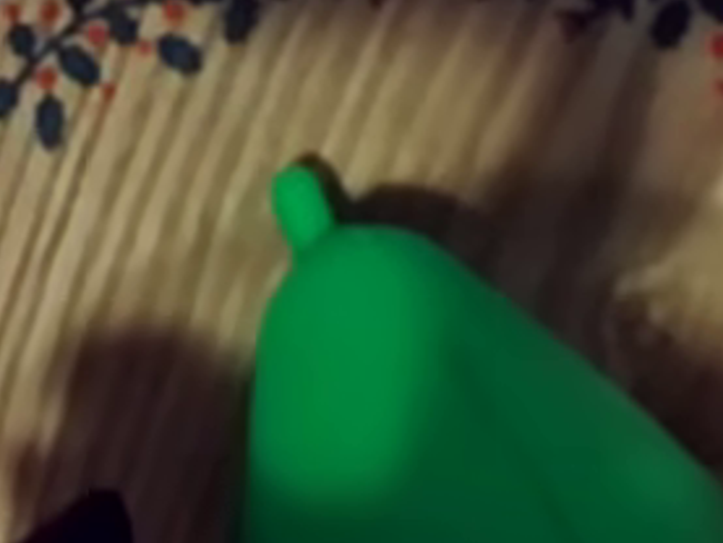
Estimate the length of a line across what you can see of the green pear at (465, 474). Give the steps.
Physical size ≈ 5.0 cm
Endpoints: (248, 469), (712, 480)
Size in the image = √((712 - 248)² + (480 - 469)²) = 464 px
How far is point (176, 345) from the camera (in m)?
0.143
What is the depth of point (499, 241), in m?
0.142
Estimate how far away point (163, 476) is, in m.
0.145
